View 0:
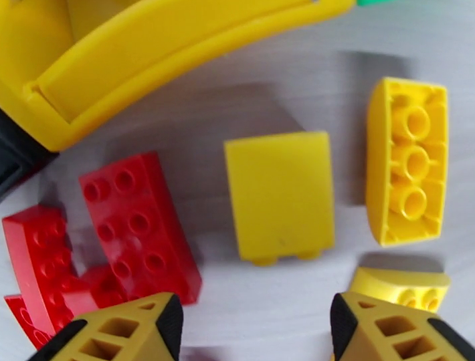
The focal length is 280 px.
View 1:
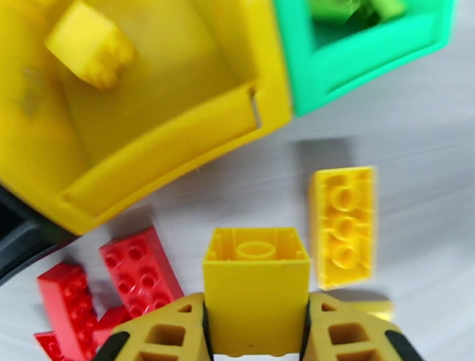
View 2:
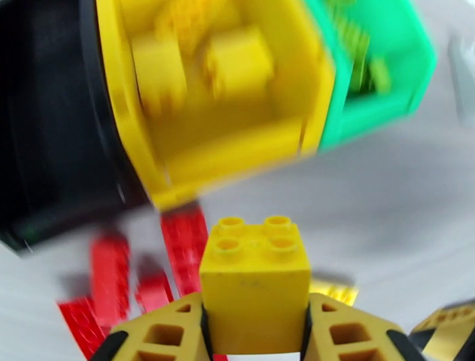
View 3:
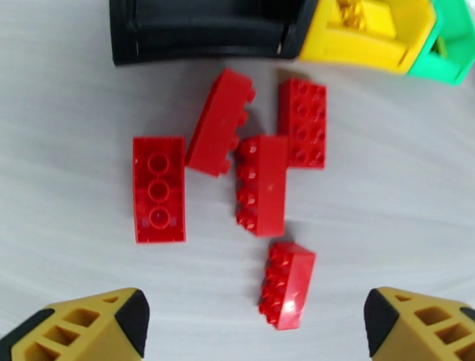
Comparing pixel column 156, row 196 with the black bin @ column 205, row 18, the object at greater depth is pixel column 156, row 196.
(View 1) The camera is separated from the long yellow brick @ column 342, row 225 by 13.9 cm.
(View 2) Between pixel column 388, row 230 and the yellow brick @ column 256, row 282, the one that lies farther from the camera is pixel column 388, row 230.
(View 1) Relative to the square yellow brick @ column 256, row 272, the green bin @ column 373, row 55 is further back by 3.6 cm.
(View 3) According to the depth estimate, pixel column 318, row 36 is 16.1 cm from the camera.
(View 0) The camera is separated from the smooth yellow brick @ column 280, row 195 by 8.4 cm.
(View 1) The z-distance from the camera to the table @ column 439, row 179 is 16.1 cm.
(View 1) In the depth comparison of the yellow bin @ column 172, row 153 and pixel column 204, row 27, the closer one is the yellow bin @ column 172, row 153.
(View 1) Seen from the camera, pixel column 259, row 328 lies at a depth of 7.8 cm.
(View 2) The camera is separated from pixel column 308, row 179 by 23.4 cm.
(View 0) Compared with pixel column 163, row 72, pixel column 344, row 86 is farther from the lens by 3.0 cm.
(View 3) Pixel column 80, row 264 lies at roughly 16.8 cm from the camera.
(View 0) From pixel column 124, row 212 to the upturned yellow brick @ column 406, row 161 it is 11.0 cm.
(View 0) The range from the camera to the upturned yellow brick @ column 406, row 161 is 9.4 cm.
